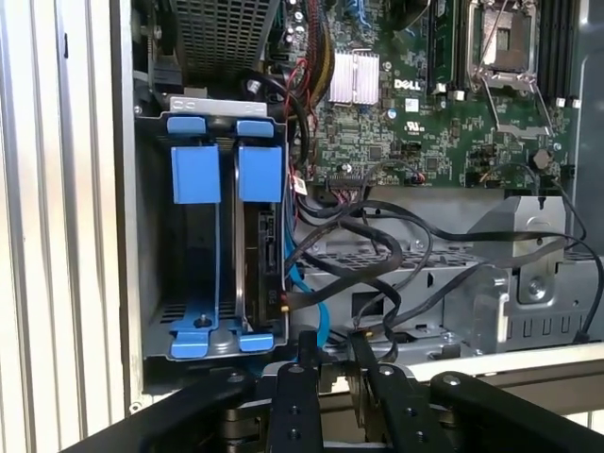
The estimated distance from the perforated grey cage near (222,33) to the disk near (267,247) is 0.127 m.
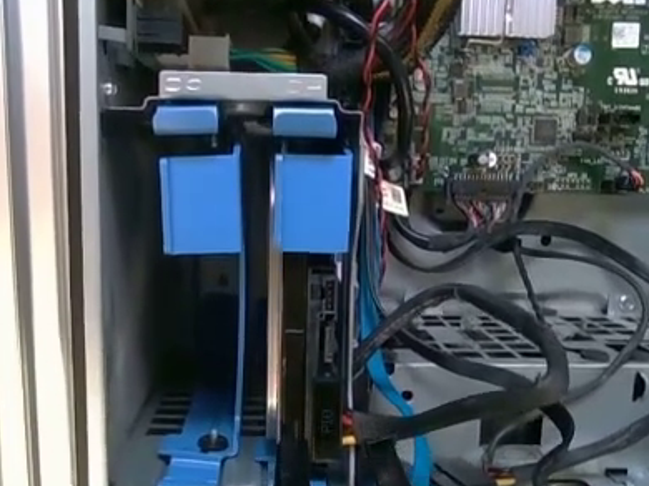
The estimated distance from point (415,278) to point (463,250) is 0.027 m.
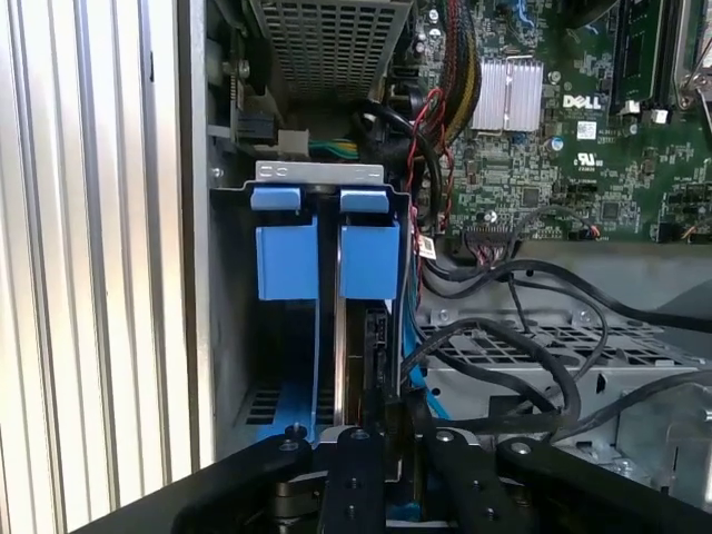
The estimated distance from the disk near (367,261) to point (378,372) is 0.043 m.
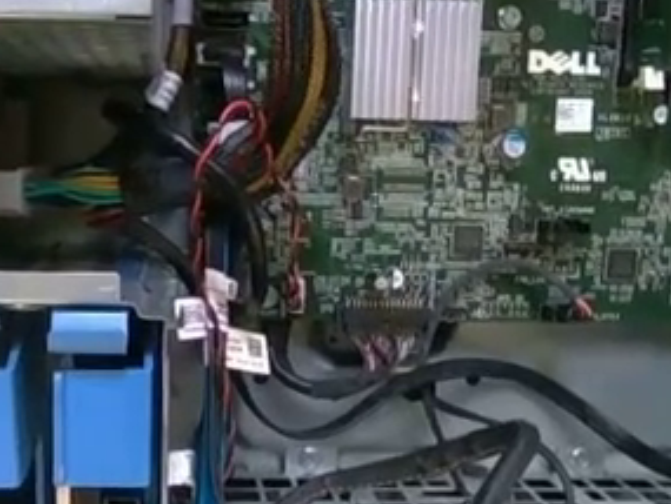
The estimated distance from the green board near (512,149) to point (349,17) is 0.073 m.
